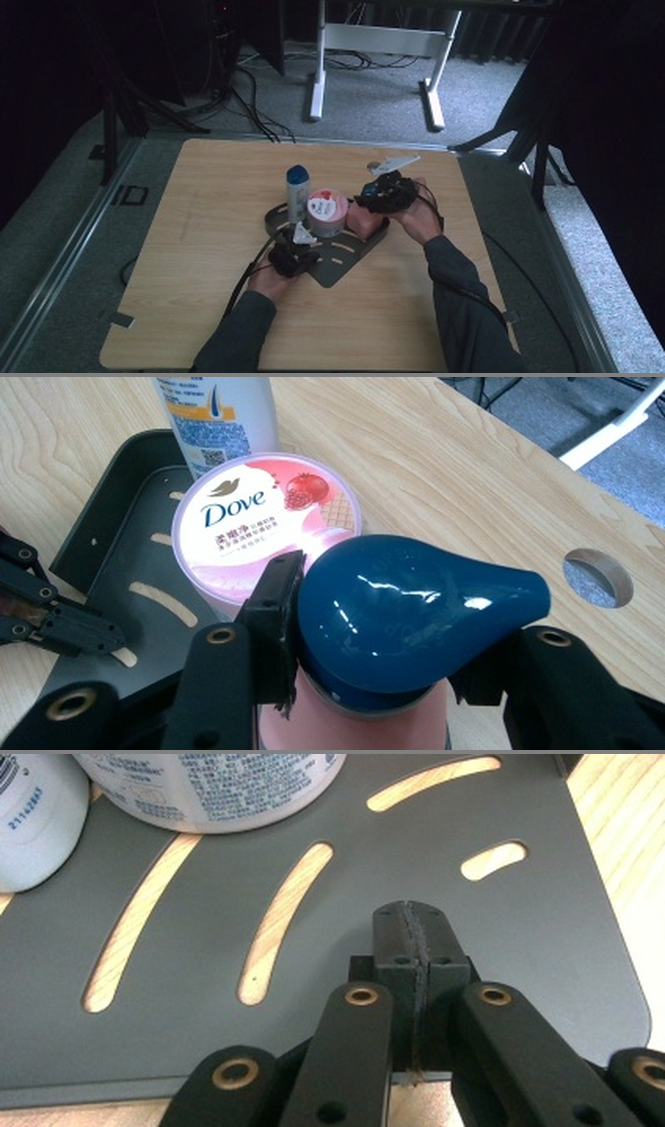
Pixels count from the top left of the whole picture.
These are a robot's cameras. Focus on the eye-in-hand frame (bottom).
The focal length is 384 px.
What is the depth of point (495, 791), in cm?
13.9
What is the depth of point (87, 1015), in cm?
9.9
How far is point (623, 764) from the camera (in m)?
0.150
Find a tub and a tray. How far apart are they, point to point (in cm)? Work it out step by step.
Tub: at (196, 765), depth ≈ 9.7 cm
Tray: at (545, 931), depth ≈ 11.6 cm
Gap across the image ≈ 10.7 cm
Depth gap = 11.6 - 9.7 = 1.9 cm
Straight-line distance = √(gap across the image² + depth gap²) = √(10.7² + 1.9²) = 10.9 cm
